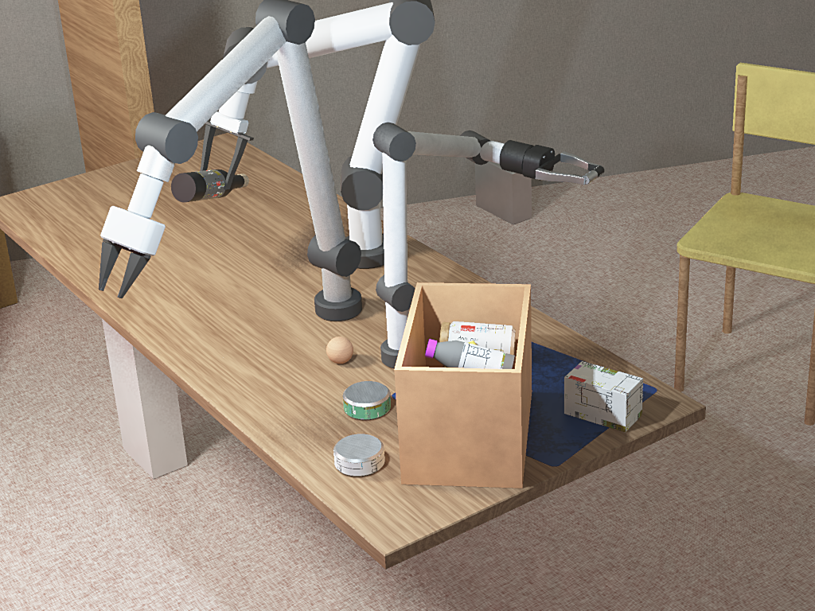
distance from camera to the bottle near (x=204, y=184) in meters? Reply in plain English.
3.03 m from the camera.
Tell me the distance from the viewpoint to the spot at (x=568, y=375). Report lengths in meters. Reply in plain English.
It's 2.59 m away.
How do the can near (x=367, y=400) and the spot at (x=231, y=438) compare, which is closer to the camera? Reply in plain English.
The can near (x=367, y=400), it seems.
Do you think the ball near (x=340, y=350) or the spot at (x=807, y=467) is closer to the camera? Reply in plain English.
Should be the ball near (x=340, y=350).
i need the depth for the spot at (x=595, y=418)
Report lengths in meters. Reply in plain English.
That's 2.58 m.
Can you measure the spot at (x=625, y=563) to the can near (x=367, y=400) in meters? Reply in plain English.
It comes to 1.20 m.
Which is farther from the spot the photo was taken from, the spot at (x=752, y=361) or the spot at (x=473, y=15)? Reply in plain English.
The spot at (x=473, y=15) is further away.
